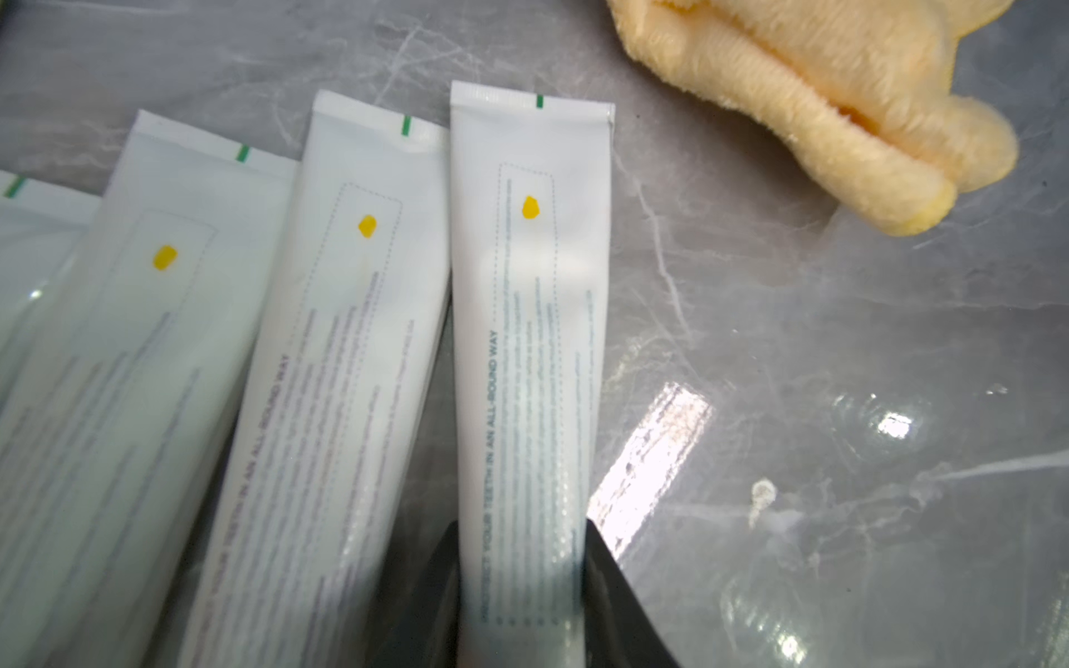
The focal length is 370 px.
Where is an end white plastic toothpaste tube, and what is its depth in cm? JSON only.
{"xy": [530, 348], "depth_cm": 10.0}
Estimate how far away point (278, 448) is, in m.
0.094
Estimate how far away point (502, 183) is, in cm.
11.2
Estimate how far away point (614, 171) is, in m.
0.124
